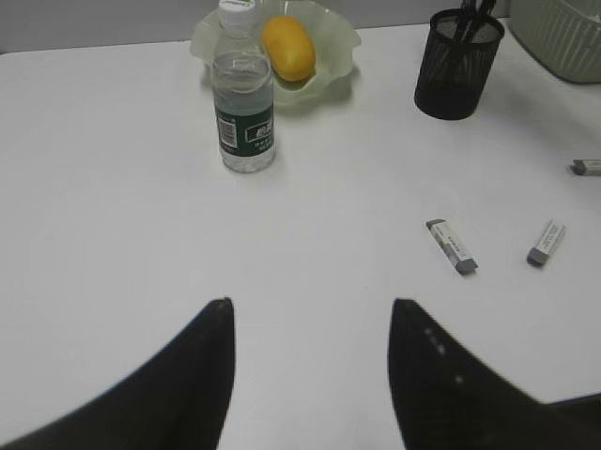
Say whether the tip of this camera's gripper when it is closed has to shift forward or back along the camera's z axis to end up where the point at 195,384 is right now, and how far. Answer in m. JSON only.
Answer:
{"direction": "back", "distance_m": 0.035}

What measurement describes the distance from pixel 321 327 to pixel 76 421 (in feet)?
1.030

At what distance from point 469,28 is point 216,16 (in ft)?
1.025

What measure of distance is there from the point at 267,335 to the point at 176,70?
0.402 m

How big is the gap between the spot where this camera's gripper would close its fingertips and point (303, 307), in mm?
268

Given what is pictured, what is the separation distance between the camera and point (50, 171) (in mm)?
483

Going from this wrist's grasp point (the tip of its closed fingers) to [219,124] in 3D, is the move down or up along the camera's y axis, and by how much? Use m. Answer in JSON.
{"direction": "up", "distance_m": 0.115}

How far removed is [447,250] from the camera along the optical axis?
0.422 meters

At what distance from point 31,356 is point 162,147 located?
247 millimetres

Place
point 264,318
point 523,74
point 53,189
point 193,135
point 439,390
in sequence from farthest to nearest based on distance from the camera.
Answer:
1. point 523,74
2. point 193,135
3. point 53,189
4. point 264,318
5. point 439,390

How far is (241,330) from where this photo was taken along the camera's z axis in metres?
0.368

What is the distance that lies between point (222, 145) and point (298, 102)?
0.141 m

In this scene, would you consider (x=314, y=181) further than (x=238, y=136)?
Yes

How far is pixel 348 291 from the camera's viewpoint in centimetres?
39.5

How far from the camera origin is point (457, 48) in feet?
1.649

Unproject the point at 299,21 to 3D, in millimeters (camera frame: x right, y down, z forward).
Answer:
(-2, -261, 642)

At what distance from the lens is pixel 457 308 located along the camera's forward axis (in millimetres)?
387

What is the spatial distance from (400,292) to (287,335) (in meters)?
0.104

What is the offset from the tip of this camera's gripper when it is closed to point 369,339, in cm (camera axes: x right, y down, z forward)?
(5.2, 7.1, 24.5)

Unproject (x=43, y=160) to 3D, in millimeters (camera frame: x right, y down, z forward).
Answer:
(-271, -52, 493)

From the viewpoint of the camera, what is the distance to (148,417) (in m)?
0.069

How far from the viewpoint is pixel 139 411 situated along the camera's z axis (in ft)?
0.231

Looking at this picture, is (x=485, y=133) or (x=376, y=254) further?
(x=485, y=133)

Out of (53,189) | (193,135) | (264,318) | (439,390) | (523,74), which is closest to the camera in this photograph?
(439,390)

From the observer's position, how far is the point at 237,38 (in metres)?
0.393

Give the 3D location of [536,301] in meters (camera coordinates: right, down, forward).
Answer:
(0.200, 0.078, 0.395)

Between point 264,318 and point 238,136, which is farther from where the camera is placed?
point 238,136
